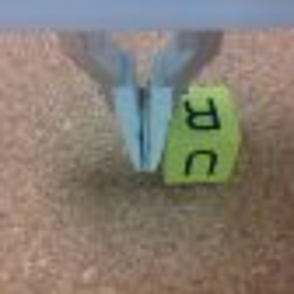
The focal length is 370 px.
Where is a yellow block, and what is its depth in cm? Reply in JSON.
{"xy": [194, 141], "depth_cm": 16.3}
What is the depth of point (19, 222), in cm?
20.4
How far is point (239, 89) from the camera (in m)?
0.227
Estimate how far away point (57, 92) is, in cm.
25.4
